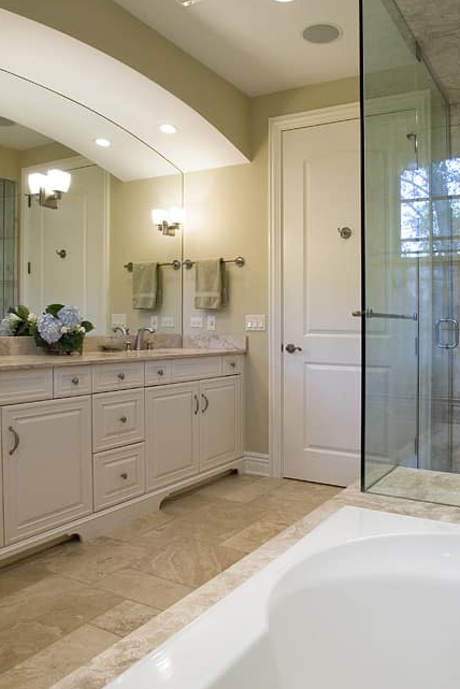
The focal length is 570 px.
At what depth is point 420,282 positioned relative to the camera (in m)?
2.29

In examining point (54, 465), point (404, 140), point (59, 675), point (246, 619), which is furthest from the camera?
point (54, 465)

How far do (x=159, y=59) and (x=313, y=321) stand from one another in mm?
1793

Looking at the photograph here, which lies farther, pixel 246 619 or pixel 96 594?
pixel 96 594

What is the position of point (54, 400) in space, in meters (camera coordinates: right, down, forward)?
(-0.78, 0.25, 2.63)

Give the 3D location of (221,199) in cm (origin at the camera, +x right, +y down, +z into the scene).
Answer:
(-5, -104, 404)

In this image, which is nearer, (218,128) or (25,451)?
(25,451)

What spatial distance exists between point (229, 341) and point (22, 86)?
1.98 meters

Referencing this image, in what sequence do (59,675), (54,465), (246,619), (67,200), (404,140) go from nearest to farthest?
(246,619) < (59,675) < (404,140) < (54,465) < (67,200)

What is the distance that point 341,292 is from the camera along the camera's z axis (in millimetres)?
3561

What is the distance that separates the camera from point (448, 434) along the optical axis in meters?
2.24

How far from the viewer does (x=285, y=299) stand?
149 inches

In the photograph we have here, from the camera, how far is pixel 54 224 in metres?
3.27

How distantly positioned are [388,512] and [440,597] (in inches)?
12.0

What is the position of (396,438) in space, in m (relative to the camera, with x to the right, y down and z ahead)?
(0.62, 0.35, 2.08)

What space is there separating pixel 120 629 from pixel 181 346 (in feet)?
7.87

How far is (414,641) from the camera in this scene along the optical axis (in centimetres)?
126

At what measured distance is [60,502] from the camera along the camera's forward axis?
2.63 metres

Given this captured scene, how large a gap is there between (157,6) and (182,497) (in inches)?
106

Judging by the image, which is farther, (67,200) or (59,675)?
(67,200)

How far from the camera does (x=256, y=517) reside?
305cm

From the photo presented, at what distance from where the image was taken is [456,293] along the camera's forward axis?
237 cm

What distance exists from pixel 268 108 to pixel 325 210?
2.85ft
